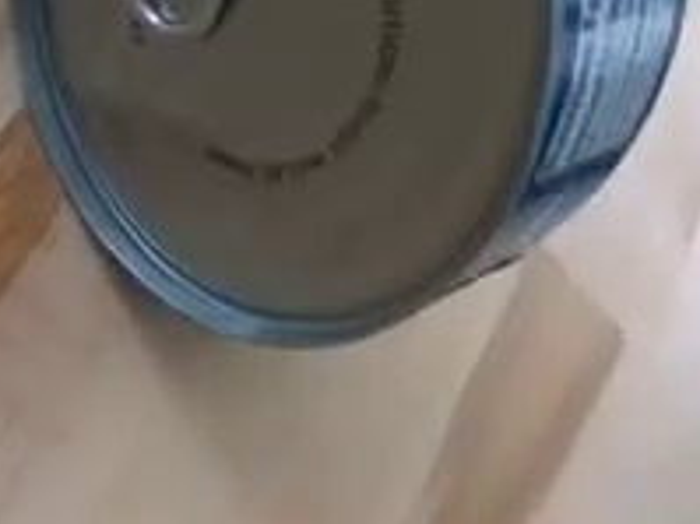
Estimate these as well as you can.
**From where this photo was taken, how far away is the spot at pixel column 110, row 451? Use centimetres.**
That's 16.4 centimetres.

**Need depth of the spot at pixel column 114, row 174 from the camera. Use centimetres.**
Roughly 15.7 centimetres from the viewpoint.

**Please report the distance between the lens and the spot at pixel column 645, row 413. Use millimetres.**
Maybe 253 millimetres.

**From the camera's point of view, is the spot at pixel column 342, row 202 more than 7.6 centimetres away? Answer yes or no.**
yes

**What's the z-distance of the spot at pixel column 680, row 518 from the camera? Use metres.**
It's roughly 0.251 metres from the lens.

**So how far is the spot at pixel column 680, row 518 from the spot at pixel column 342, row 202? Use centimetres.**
My estimate is 14.6 centimetres.

